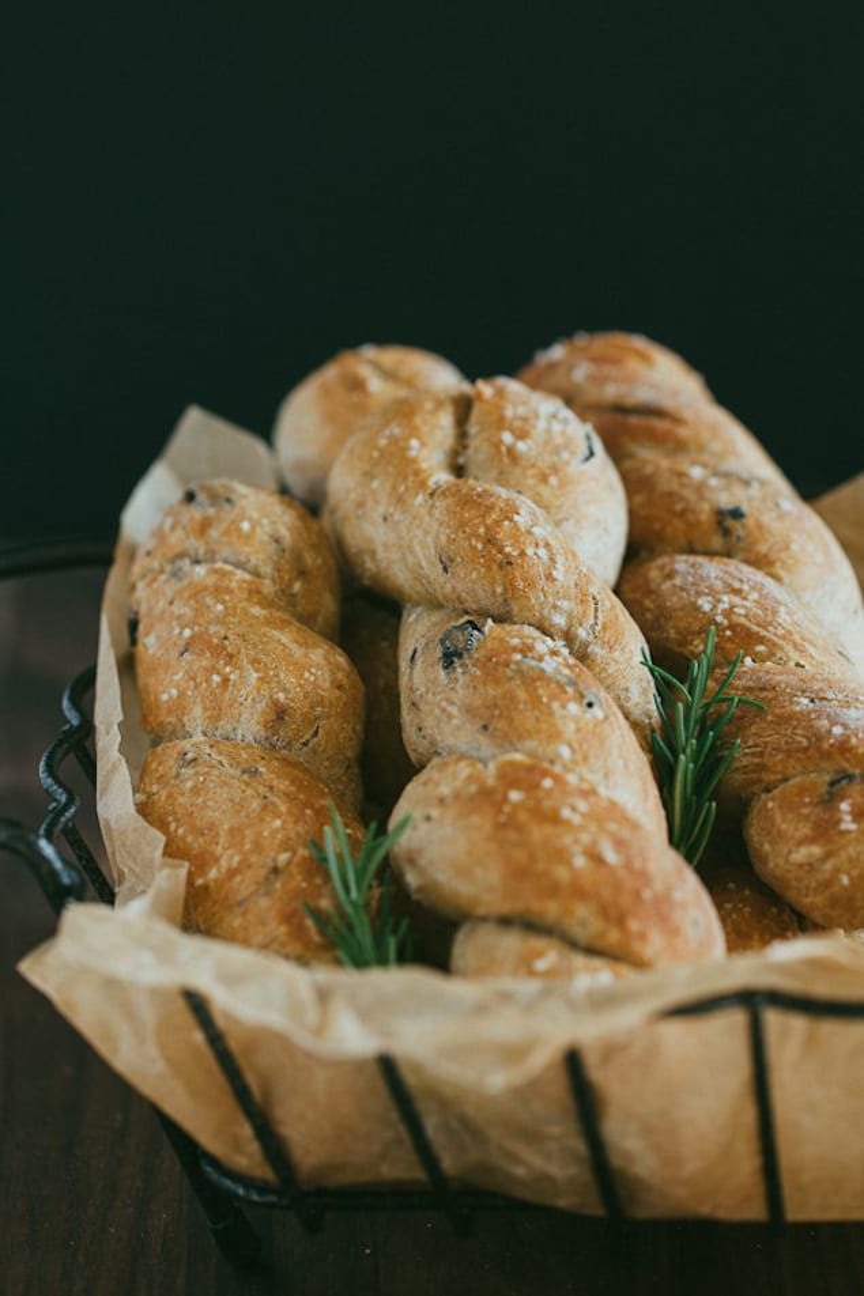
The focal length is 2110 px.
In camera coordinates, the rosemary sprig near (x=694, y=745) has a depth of 17.7 inches.
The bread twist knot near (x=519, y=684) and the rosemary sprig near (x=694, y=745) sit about 1.7 inches from each other.
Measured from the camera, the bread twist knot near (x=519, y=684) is 17.2 inches away.
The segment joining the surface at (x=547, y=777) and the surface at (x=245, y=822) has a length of 2.7 inches.
